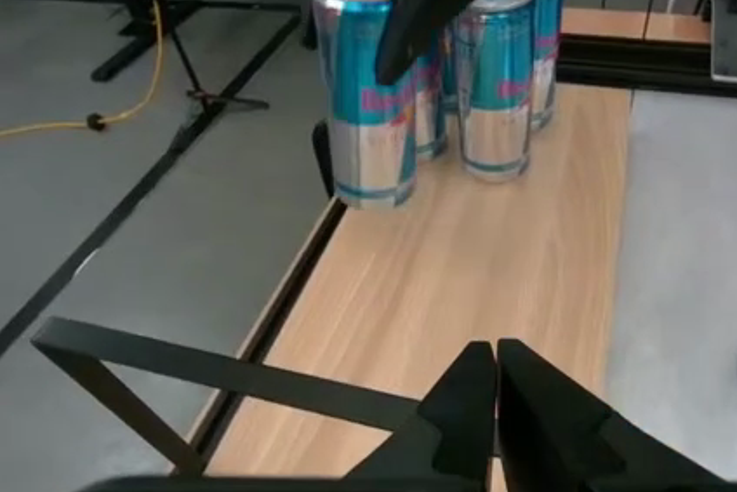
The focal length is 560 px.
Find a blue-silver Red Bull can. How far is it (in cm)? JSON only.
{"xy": [494, 21], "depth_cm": 33.1}
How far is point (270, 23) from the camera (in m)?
2.646
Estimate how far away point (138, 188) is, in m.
1.888
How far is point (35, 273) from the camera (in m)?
1.668
